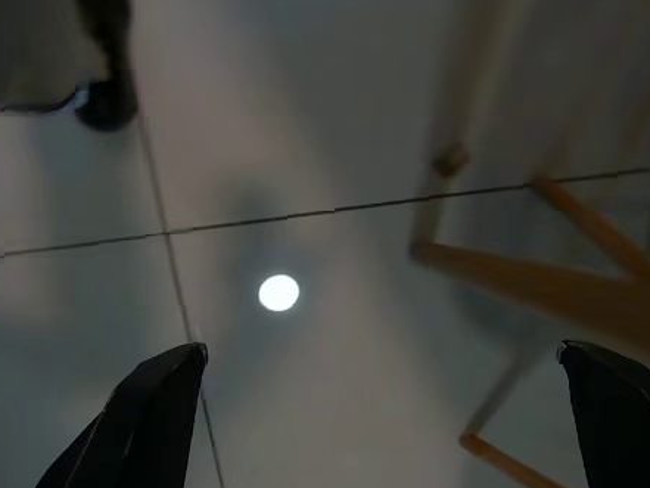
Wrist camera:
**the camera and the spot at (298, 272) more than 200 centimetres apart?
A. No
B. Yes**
A

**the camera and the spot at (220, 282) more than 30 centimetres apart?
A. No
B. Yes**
B

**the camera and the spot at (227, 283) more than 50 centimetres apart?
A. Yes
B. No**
A

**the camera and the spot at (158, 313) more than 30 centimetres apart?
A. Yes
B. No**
A

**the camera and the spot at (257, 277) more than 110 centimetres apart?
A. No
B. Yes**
A

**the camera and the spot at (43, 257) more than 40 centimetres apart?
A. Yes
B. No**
A

